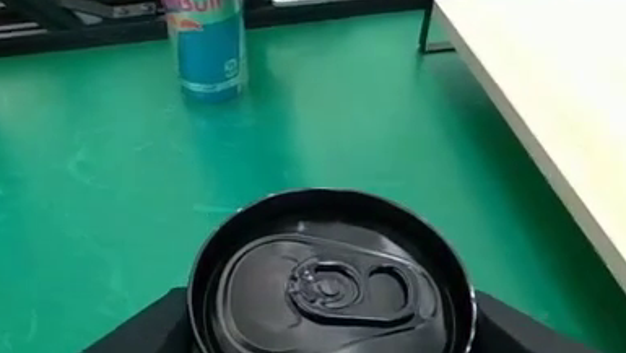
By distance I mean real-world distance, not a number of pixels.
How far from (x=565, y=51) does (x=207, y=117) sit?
0.790ft

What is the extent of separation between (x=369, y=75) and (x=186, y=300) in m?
0.35

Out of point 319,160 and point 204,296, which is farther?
point 319,160

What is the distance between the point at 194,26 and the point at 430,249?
0.28 m

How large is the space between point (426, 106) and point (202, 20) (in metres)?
0.17

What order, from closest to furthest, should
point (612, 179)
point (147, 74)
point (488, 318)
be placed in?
point (488, 318) < point (612, 179) < point (147, 74)

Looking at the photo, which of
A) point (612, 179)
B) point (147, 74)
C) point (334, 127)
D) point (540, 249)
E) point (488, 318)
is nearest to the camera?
point (488, 318)

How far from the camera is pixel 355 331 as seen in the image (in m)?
0.09

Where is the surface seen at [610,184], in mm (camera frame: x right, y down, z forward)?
(147, 5, 272)

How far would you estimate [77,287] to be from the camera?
0.28m

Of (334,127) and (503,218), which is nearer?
(503,218)

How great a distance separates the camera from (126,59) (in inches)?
17.12

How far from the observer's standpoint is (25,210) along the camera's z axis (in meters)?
0.32

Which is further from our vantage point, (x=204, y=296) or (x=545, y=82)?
(x=545, y=82)

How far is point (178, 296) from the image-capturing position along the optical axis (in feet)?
0.32

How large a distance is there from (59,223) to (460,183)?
0.25 metres

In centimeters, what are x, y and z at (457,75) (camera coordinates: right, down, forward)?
(11.0, -7.6, 41.9)

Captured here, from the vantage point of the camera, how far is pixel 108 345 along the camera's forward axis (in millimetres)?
74

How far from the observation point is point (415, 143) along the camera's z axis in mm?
363

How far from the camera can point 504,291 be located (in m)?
0.28

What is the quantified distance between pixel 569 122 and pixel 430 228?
0.23 metres

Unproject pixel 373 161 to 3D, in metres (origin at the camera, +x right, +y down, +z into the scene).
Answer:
(0.039, -0.009, 0.351)

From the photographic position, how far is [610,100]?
1.049 feet
